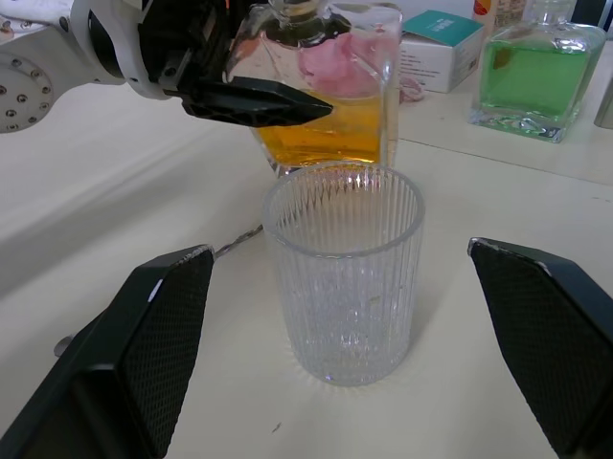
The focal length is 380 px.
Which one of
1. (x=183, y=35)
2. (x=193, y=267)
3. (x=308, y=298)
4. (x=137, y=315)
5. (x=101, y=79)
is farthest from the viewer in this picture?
(x=101, y=79)

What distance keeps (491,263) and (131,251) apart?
0.901 feet

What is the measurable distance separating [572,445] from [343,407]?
13.7cm

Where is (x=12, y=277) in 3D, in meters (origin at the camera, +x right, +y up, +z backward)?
(-0.225, -0.040, -0.283)

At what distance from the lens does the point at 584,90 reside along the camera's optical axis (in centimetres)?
34.4

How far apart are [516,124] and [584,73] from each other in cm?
6.5

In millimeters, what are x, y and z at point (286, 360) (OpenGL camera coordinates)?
(-11, -76, -213)

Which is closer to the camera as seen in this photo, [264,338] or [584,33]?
[264,338]

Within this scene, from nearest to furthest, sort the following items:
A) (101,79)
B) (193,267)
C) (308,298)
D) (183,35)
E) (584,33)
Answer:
(193,267) < (308,298) < (183,35) < (101,79) < (584,33)

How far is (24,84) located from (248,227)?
0.17m

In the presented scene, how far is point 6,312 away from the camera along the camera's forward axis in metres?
0.26

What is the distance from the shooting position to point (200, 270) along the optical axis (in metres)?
0.09

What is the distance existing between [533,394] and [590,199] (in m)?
0.28

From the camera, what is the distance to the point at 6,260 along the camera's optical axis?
300 mm

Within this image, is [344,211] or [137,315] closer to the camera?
[137,315]

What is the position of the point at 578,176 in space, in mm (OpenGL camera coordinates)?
(227, 41, -308)

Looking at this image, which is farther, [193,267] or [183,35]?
[183,35]

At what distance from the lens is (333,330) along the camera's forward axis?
16.6 cm

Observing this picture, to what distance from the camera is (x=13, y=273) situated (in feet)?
0.94

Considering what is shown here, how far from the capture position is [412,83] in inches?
18.44

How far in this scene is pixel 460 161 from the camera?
1.140 feet

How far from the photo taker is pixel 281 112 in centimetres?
20.3

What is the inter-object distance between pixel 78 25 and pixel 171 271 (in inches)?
8.20
